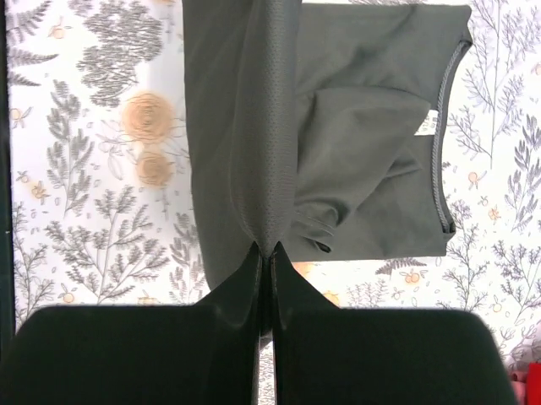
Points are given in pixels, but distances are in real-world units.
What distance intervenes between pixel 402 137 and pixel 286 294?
231 millimetres

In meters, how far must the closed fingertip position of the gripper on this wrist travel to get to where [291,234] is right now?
0.137

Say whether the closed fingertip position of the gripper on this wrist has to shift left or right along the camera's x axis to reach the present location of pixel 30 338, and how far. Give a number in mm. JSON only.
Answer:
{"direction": "left", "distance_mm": 22}

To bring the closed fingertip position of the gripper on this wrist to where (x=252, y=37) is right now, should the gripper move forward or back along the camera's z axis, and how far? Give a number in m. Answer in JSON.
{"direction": "back", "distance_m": 0.024}

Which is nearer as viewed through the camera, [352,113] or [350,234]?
[352,113]

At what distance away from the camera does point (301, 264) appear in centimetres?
30.1

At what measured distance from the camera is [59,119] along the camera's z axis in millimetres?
266

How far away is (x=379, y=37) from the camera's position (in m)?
0.273

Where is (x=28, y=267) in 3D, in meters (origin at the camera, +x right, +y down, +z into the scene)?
(-0.210, 0.053, 0.284)

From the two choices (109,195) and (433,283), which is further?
(433,283)

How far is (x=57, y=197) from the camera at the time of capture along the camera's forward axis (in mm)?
276

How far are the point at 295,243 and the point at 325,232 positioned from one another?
0.028 m

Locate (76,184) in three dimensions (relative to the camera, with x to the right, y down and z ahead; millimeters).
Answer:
(-162, -18, 275)

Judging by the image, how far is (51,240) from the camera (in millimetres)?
281

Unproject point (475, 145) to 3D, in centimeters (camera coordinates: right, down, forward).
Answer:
(18.3, -5.4, 29.4)

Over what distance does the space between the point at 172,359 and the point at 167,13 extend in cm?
29.1

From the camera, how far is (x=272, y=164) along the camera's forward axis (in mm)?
129

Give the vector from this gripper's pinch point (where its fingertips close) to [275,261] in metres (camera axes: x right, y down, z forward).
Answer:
(0.003, 0.000, -0.034)

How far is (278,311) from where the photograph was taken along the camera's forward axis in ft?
0.245

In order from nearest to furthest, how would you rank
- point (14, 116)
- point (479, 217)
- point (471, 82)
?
point (14, 116) < point (471, 82) < point (479, 217)

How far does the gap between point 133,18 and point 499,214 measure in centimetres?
35.9

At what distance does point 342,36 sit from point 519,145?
7.40 inches

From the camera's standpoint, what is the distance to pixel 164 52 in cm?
26.3

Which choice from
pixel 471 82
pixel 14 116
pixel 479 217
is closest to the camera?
pixel 14 116

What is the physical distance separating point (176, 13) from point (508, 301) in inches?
15.72

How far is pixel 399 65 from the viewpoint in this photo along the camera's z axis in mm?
277
